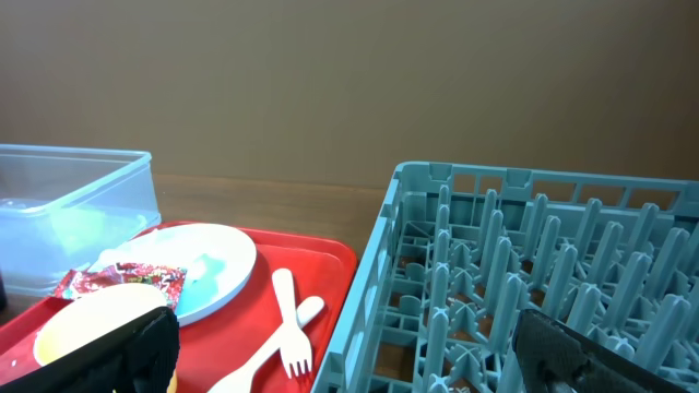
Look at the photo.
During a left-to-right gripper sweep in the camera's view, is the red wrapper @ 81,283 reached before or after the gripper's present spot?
before
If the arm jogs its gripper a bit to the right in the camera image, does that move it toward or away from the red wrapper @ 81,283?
away from
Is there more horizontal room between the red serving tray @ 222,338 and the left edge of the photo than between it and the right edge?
no
